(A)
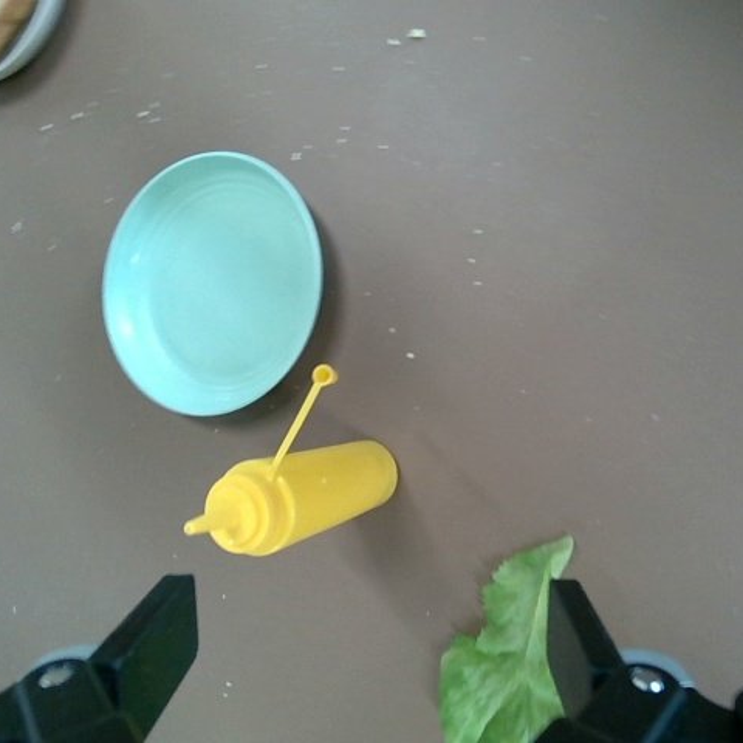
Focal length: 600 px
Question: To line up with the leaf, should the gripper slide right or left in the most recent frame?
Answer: right

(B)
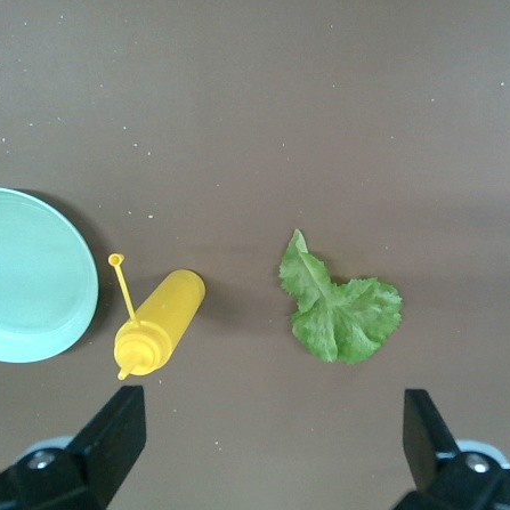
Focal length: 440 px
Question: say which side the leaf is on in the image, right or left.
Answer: right

